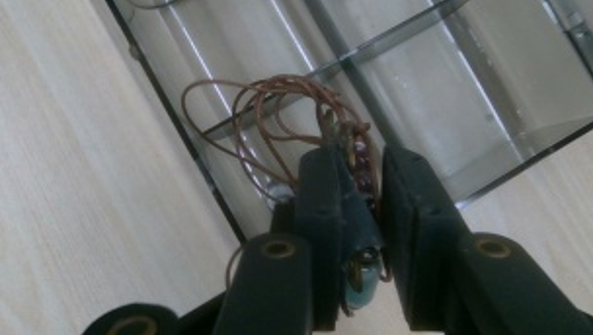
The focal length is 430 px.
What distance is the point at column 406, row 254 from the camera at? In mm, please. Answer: 77
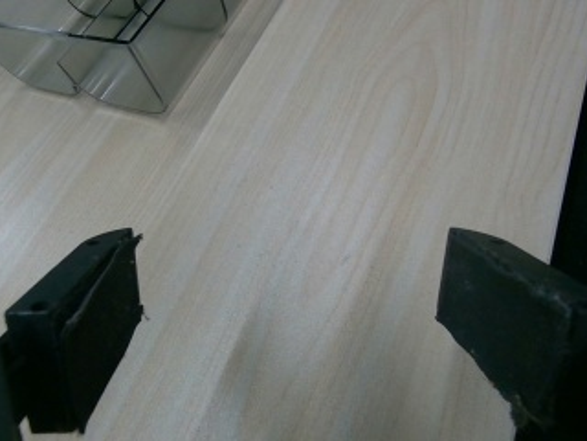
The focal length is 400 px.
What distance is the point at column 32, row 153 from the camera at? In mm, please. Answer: 196
